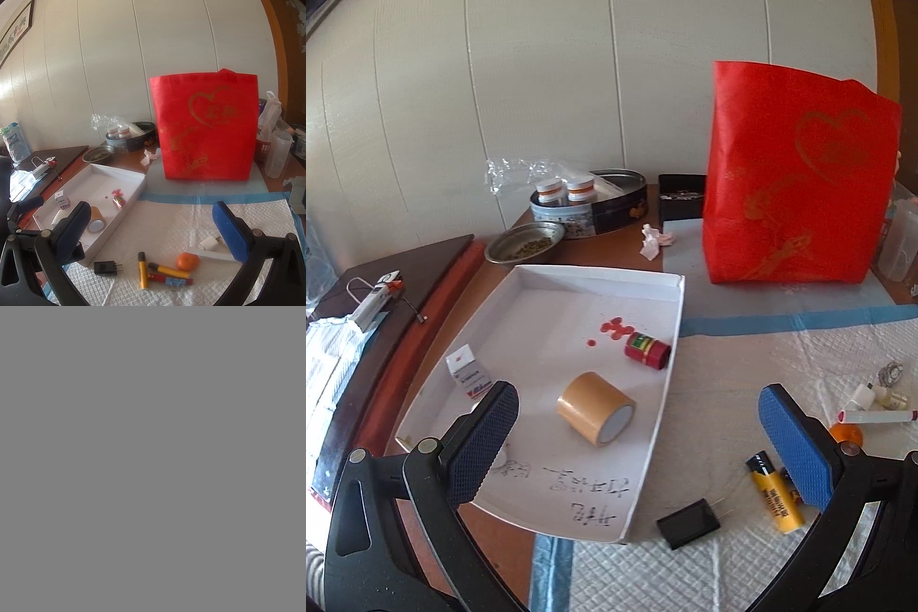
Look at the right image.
The estimated length of the red bottle seen at x=646, y=350 is 4.6 centimeters.
Width-wise, the red bottle seen at x=646, y=350 comes in at 2.9 centimeters.
Measured from the camera, the red bottle seen at x=646, y=350 is 28.7 centimeters away.
The depth of the white tray seen at x=664, y=283 is 36.7 centimeters.
